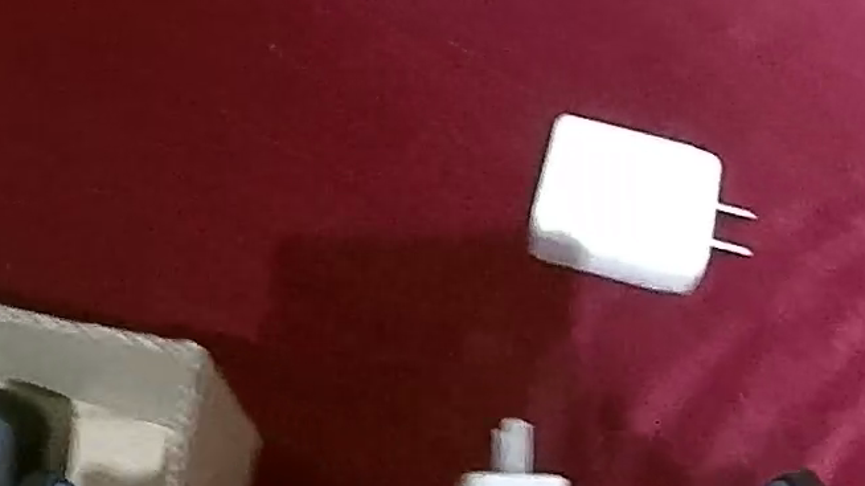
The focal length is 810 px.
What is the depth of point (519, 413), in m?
0.232
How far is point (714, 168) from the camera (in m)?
0.236
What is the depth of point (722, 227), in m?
0.257
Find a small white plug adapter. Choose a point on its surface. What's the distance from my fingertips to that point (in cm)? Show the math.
Where the fingertips would meet: at (436, 466), depth ≈ 12.9 cm
Small white plug adapter: at (627, 207), depth ≈ 23.3 cm
Forward = object depth − fingertip depth = 23.3 − 12.9 = 10.4 cm
Right of the fingertips ≈ 5.7 cm
Down from the fingertips ≈ -4.7 cm
Distance = √(forward² + right² + down²) = √(10.4² + 5.7² + (-4.7)²) = 12.8 cm
